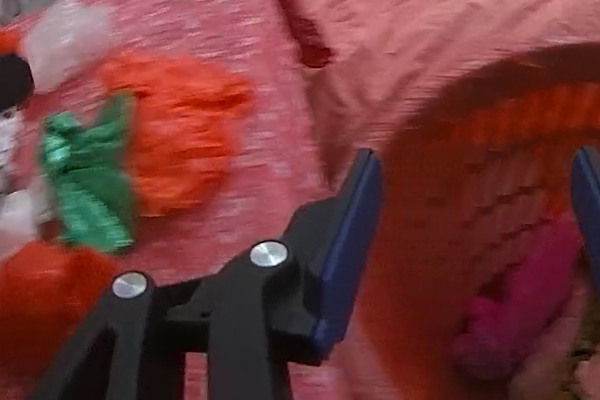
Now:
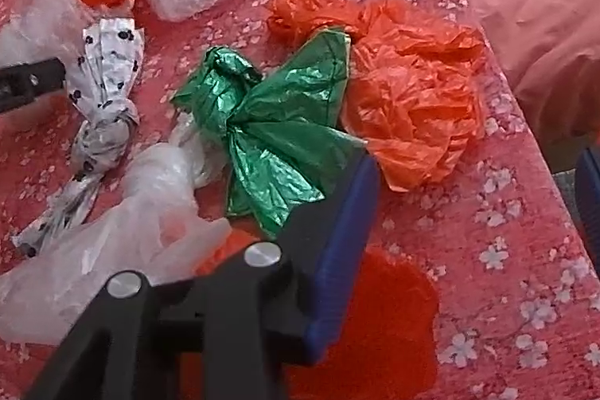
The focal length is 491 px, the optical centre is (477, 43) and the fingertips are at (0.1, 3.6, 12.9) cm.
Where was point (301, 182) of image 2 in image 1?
[98, 213]
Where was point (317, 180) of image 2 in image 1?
[109, 211]
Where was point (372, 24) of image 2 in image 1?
[161, 83]
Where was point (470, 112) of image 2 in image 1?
[222, 150]
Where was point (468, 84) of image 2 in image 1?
[223, 127]
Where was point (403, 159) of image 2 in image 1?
[156, 192]
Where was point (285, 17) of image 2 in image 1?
[111, 83]
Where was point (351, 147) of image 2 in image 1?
[129, 184]
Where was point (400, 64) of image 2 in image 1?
[166, 115]
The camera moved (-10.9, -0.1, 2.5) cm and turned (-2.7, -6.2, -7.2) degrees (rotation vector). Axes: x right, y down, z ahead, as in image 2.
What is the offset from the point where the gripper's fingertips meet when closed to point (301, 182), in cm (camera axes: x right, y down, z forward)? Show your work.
Same point in image 1: (98, 213)
Lens distortion: too large to triangulate
Depth by eye ≈ 18.1 cm
Right of the camera ≈ -7.0 cm
Down from the camera ≈ 5.5 cm
From the fingertips = (right, down, depth) - fingertips = (-7.0, 5.5, 18.1) - (0.1, 3.6, 12.9) = (-7.1, 1.9, 5.2) cm
Between the fingers? no
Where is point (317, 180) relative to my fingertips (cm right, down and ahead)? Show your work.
Same point in image 1: (109, 211)
Lens distortion: too large to triangulate
Depth by eye ≈ 18.3 cm
Right of the camera ≈ -6.3 cm
Down from the camera ≈ 5.4 cm
From the fingertips = (right, down, depth) - fingertips = (-6.3, 5.4, 18.3) - (0.1, 3.6, 12.9) = (-6.4, 1.8, 5.4) cm
Between the fingers? no
